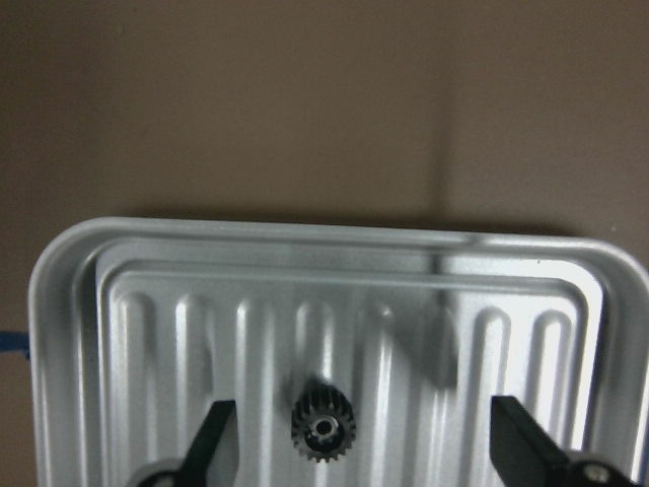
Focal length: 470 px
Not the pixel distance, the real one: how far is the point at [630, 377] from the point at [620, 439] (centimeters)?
2.3

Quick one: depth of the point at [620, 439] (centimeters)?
16.3

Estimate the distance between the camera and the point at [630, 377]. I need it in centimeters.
15.9

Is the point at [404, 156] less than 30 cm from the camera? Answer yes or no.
yes

